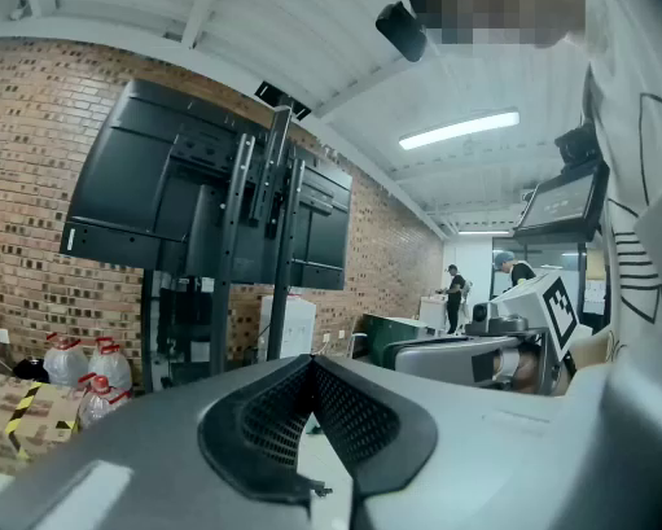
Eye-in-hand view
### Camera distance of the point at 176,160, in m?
0.43

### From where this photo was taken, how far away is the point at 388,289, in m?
2.92

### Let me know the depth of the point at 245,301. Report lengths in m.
1.40

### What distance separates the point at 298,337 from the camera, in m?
1.30

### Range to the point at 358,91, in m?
1.39

